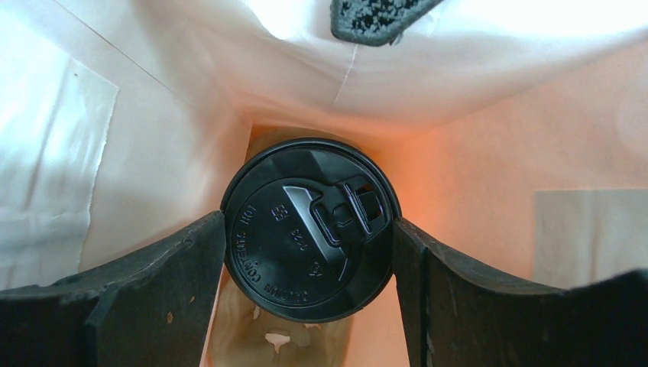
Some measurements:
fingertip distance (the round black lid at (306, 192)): 0.5 inches
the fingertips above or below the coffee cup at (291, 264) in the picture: above
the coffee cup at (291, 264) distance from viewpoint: 5.8 inches
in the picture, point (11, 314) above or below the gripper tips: below
